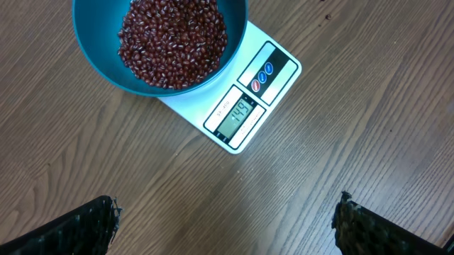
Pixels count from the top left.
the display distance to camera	11.8in
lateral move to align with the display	right 0.7in
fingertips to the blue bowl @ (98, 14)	10.1in
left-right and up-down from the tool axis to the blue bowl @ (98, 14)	left 5.5in, up 2.9in
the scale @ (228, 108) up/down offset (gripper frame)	down 1.5in
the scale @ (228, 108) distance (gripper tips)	8.3in
